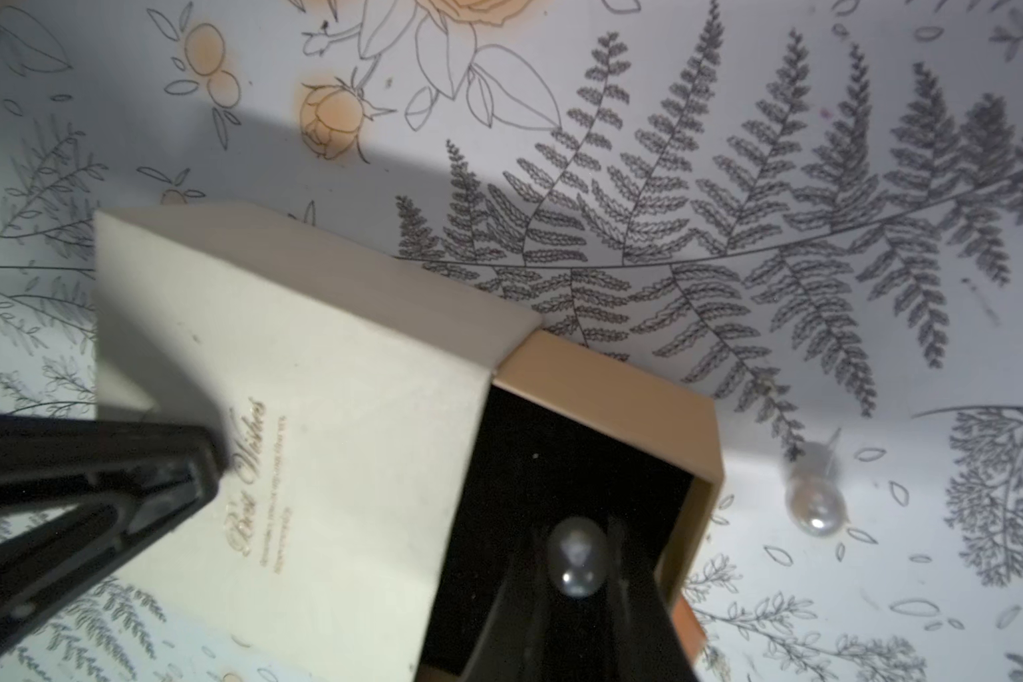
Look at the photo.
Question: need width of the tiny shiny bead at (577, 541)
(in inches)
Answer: About 0.4 in, judging by the image.

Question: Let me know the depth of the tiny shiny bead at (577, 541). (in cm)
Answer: 7.7 cm or so.

